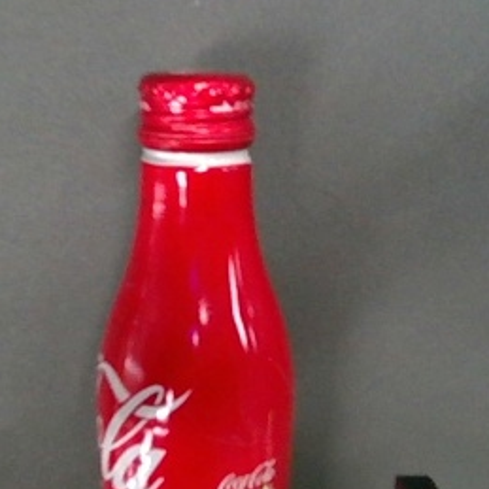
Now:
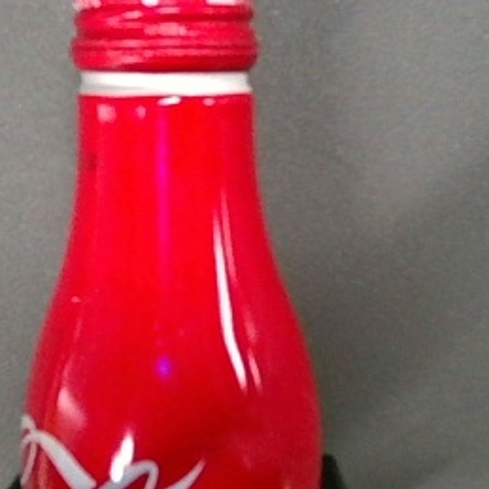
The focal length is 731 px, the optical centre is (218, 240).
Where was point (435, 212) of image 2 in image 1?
[364, 226]
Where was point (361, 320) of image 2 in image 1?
[316, 299]
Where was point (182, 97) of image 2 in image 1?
[208, 167]
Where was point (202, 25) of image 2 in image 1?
[222, 124]
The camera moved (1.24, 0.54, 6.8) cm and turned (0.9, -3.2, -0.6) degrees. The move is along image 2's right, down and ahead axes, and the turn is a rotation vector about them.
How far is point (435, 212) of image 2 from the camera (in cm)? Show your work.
Same point in image 1: (364, 226)
Lens distortion: small
Without the rotation = (364, 226) rotated by (-0.9, 3.2, 0.6) degrees = (407, 239)
Parallax in x = 407 − 435 = -28 px
Pixels from centre = 407 − 218 = 189 px
Depth = (focal length × move right − pixels from centre × move ahead) / parallax = (731 × 1.24 − 189 × 6.8) / (-28) = (906.44 − 1285.2) / (-28) = -378.76 / (-28) = 13.5 cm
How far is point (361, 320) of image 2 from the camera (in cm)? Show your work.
Same point in image 1: (316, 299)
Lens distortion: small
Without the rotation = (316, 299) rotated by (-0.9, 3.2, 0.6) degrees = (357, 312)
Parallax in y = 312 − 320 = -8 px, too small to triangulate
Depth ≈ 14.4 cm
